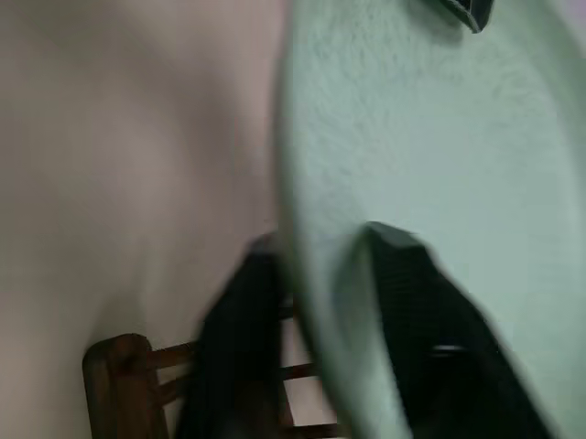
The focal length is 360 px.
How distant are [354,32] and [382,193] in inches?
1.86

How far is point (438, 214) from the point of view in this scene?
0.406 feet

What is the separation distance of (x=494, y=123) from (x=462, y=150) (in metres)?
0.023

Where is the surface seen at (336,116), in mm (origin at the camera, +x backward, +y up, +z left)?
(-100, 28, -13)

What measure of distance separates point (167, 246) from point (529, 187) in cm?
19.0

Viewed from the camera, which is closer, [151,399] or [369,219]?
[369,219]

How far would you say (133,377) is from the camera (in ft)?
0.527

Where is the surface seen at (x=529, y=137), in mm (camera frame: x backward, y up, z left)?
(-152, 34, -103)

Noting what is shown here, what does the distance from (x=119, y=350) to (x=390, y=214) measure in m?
0.132

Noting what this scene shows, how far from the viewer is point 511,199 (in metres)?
0.145

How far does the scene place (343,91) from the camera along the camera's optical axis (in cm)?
10.2

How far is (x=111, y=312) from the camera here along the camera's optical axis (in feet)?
0.583

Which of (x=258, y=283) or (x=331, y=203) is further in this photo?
(x=331, y=203)

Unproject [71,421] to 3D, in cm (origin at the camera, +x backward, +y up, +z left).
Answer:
(-14.8, -8.5, 9.0)

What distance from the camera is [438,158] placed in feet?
0.417

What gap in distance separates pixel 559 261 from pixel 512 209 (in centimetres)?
3.6

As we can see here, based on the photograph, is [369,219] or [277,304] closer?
[277,304]

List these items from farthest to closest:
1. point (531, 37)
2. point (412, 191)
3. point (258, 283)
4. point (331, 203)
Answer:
1. point (531, 37)
2. point (412, 191)
3. point (331, 203)
4. point (258, 283)

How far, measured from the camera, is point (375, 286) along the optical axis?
0.077m

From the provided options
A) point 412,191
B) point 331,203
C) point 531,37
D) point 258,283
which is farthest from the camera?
point 531,37

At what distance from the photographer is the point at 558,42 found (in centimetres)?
15.8

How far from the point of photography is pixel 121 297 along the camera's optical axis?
0.606ft

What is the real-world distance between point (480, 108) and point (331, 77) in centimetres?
7.3
